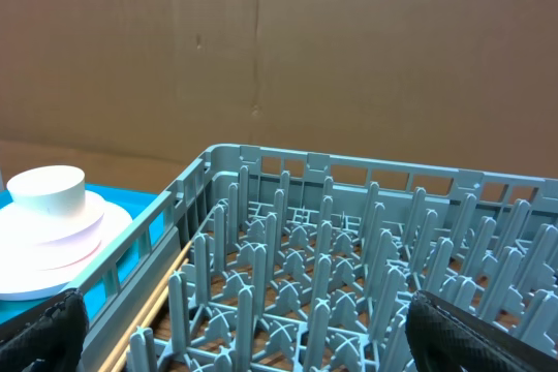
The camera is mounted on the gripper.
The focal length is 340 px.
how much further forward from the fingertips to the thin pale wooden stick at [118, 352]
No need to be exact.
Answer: approx. 10 cm
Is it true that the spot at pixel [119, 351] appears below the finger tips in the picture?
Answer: yes
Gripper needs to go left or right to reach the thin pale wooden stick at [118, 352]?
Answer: left
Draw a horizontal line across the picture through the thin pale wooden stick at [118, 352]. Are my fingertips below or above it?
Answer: above
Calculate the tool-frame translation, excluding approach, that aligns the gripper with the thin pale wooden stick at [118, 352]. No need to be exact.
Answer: left: 10 cm; down: 15 cm
